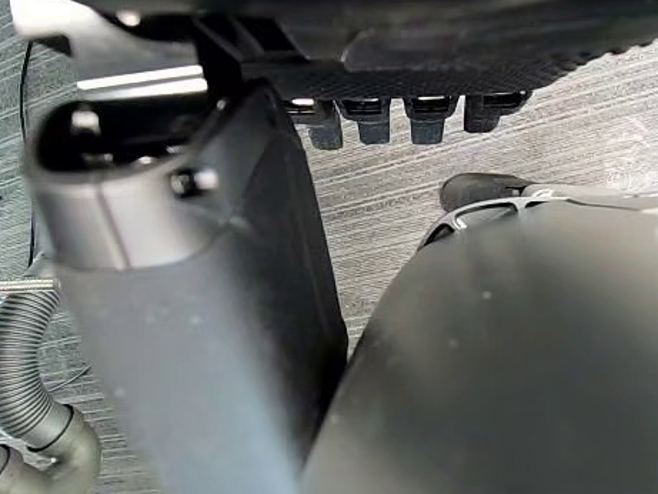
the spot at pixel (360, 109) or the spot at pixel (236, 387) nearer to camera spot at pixel (236, 387)
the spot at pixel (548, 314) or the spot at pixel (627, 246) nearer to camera spot at pixel (548, 314)
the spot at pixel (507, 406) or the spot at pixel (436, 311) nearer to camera spot at pixel (507, 406)
